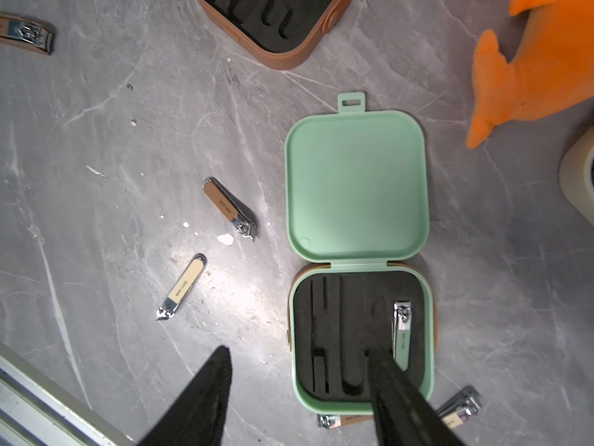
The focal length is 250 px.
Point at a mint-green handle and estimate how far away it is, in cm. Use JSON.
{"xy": [353, 96], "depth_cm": 19.7}
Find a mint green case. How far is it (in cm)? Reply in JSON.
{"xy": [356, 169], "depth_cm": 20.2}
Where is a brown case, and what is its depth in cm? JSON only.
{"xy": [279, 61], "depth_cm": 18.8}
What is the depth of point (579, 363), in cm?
19.7
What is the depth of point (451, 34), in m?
0.192
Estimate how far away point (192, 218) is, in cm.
21.2
